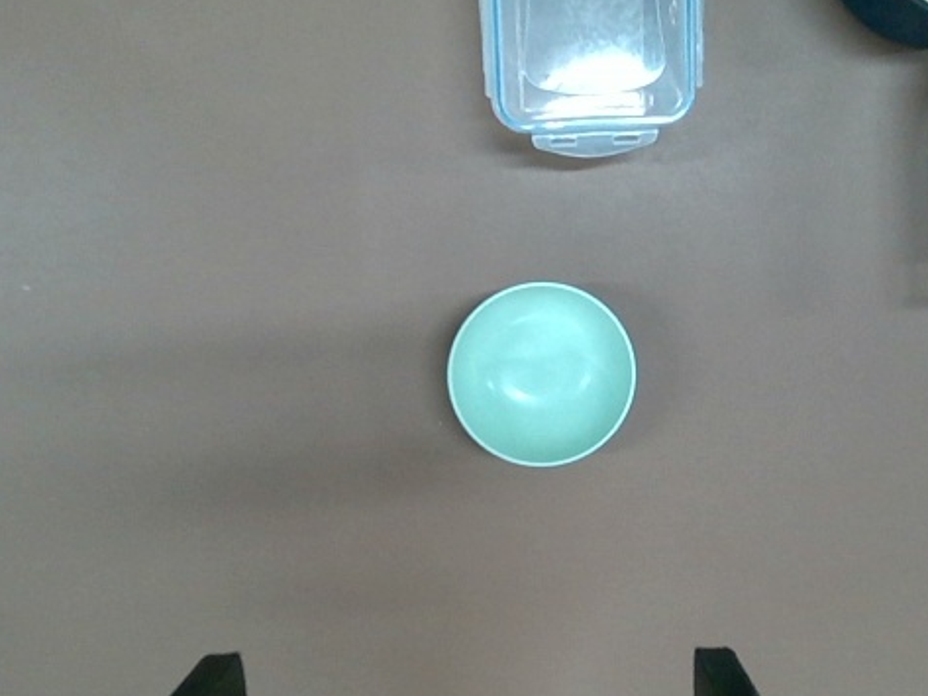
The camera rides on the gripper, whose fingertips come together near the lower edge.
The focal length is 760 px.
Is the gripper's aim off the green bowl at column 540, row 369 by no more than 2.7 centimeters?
no
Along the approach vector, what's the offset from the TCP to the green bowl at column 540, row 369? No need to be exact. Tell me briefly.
Looks like 42 centimeters.
